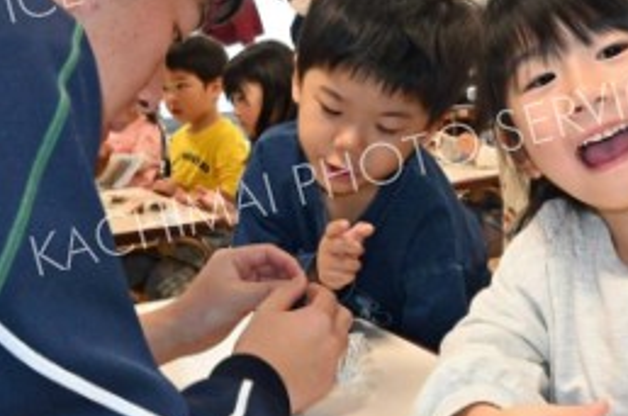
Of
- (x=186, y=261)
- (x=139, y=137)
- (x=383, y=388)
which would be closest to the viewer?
(x=383, y=388)

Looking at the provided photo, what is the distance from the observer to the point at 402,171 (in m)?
1.56

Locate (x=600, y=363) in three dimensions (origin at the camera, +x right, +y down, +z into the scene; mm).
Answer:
(328, 178, 1031)

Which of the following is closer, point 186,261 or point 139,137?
point 186,261

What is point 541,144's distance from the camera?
102 centimetres

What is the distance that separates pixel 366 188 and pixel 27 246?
42.9 inches

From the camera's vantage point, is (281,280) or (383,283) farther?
(383,283)

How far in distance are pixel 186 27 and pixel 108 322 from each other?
0.44m

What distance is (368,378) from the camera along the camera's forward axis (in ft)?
3.61

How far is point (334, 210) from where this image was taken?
5.44ft

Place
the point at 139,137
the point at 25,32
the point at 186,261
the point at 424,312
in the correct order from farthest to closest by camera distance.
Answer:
the point at 139,137 → the point at 186,261 → the point at 424,312 → the point at 25,32

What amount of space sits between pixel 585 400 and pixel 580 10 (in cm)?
45

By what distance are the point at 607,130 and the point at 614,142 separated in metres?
0.02

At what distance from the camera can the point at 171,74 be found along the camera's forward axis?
371 centimetres

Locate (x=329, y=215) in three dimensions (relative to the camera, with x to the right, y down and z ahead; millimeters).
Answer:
(30, 13, 1666)

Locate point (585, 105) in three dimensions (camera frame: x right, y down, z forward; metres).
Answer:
(0.30, -0.11, 1.00)

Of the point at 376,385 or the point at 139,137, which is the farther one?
the point at 139,137

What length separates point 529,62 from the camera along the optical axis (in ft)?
3.52

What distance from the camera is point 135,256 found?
3.53m

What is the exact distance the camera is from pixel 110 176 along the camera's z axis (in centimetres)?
377

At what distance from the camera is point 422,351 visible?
1191 mm

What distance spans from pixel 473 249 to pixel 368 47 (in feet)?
1.30

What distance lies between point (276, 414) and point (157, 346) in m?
0.41
